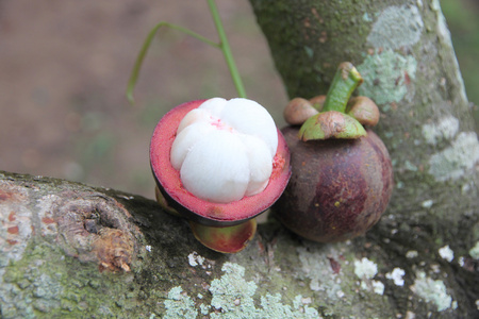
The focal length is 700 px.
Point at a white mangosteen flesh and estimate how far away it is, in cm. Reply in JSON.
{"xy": [225, 149], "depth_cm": 30.6}
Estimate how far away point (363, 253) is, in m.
0.367
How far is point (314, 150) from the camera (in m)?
0.341
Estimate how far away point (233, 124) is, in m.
0.319
